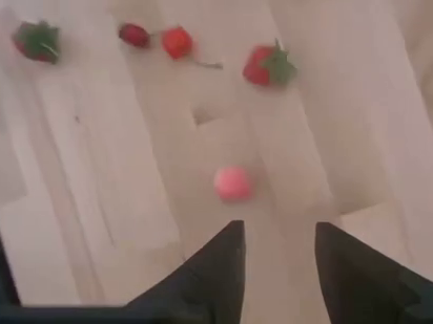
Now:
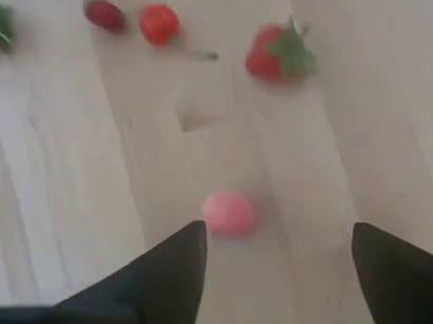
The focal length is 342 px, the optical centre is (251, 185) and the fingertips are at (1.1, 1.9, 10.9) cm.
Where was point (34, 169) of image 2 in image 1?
[80, 155]
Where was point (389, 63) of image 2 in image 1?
[349, 70]
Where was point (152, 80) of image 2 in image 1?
[172, 85]
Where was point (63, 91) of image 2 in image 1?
[102, 94]
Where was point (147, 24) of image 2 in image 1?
[168, 44]
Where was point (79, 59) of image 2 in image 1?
[114, 69]
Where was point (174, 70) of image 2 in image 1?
[189, 78]
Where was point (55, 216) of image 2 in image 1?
[99, 191]
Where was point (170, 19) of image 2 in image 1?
[186, 39]
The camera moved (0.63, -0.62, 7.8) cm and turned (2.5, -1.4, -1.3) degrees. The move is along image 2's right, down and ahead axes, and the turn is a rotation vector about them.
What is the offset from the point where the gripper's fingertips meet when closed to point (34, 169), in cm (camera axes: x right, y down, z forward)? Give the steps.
In image 1: (80, 155)
Lens distortion: small
Corrected for the turn = (80, 155) rotated by (-2.5, 1.4, 1.3) degrees = (91, 167)
Disparity in x = 91 - 34 = 57 px
Pixels from centre = 91 - 251 = -160 px
Depth = (focal length * move right - pixels from centre * move ahead) / disparity = (342 * 0.63 - (-160) * 7.8) / 57 = (215.46 - (-1248)) / 57 = 1463.46 / 57 = 25.7 cm
Right of the camera ~ -16.6 cm
Down from the camera ~ -1.2 cm
Offset = (right, down, depth) - fingertips = (-16.6, -1.2, 25.7) - (1.1, 1.9, 10.9) = (-17.7, -3.1, 14.8) cm
Between the fingers? no
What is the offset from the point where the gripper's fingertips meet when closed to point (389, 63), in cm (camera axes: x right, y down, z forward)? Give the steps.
In image 1: (349, 70)
Lens distortion: small
Corrected for the turn = (349, 70) rotated by (-2.5, 1.4, 1.3) degrees = (359, 88)
Disparity in x = 359 - 389 = -30 px
Pixels from centre = 359 - 251 = 108 px
Depth = (focal length * move right - pixels from centre * move ahead) / disparity = (342 * 0.63 - 108 * 7.8) / (-30) = (215.46 - 842.4) / (-30) = -626.94 / (-30) = 20.9 cm
Right of the camera = (x - centre x) * depth / focal length = (389 - 251) * 20.9 / 342 = 8.4 cm
Down from the camera = (y - centre y) * depth / focal length = (63 - 185) * 20.9 / 342 = -7.5 cm
Offset = (right, down, depth) - fingertips = (8.4, -7.5, 20.9) - (1.1, 1.9, 10.9) = (7.3, -9.4, 10.0) cm
Between the fingers? no
